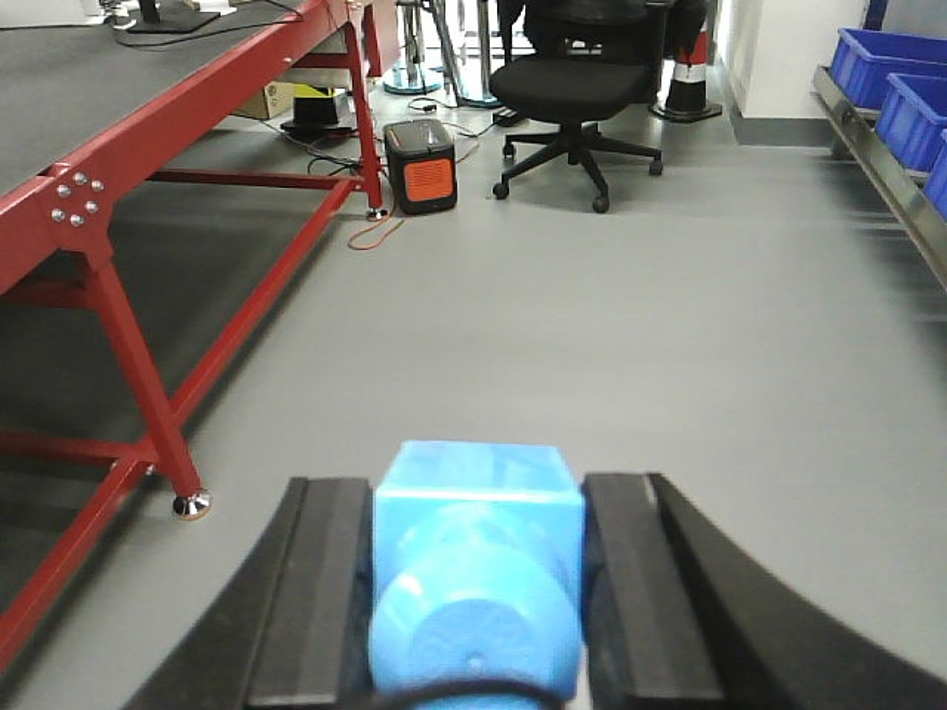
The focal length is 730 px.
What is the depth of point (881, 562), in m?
1.40
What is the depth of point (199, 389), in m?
1.67
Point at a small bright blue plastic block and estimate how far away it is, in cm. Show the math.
Location: (478, 521)
Opposite edges: (375, 565), (579, 573)
Apparent size = √((579 − 375)² + (573 − 565)²) = 204 px
Real size ≈ 2.7 cm
Depth = focal length × real size ÷ apparent size = 730 × 2.7 ÷ 204 = 9.7 cm
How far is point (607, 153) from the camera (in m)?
2.98
